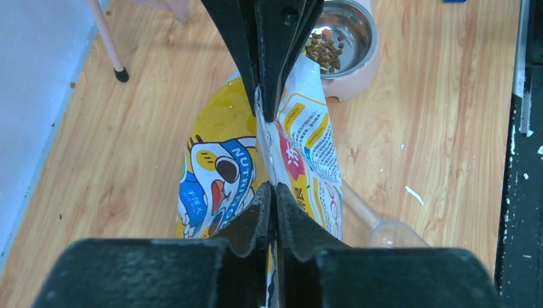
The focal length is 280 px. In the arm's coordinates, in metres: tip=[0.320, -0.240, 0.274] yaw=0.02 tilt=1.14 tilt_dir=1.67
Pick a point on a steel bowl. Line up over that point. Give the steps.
Steel bowl: pixel (346, 17)
Where the gripper would land: (304, 211)
Gap right in the picture: about 0.071 m
Gap up in the picture: about 0.288 m
Picture right, in the arm's axes = (cos(yaw), sin(yaw)) = (cos(0.02), sin(0.02)) = (1.000, 0.020)
Picture up, in the arm's axes = (-sin(yaw), cos(yaw)) = (-0.020, 1.000)
Move = gap right * picture right + gap up * picture up = 0.071 * (1.000, 0.020) + 0.288 * (-0.020, 1.000) = (0.065, 0.289) m
Goal = tip + move = (0.320, -0.240) + (0.065, 0.289) = (0.385, 0.049) m
Distance to move = sqrt(0.065^2 + 0.289^2) = 0.296 m
Lined up before moving (within 0.02 m)? 0.296 >= 0.02, so no
